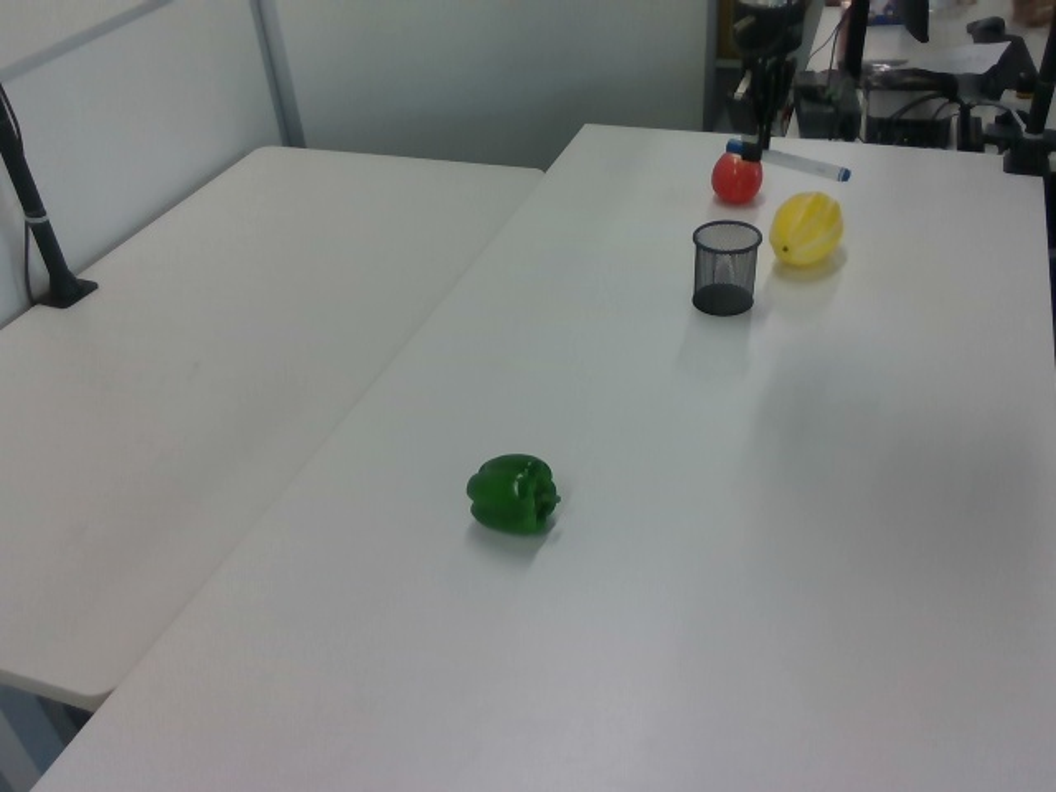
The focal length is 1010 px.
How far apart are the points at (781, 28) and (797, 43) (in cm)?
3.2
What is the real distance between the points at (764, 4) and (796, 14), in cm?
3.4
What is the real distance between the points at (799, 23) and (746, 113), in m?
0.100
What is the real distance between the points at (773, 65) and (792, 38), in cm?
4.5
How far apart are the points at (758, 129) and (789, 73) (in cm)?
7.9
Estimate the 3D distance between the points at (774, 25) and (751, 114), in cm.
9.2
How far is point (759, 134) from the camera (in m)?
1.114
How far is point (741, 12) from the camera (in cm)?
102.6
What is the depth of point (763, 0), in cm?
99.9
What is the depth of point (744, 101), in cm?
104.9
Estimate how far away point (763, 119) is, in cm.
109.9
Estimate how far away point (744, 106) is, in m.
1.051
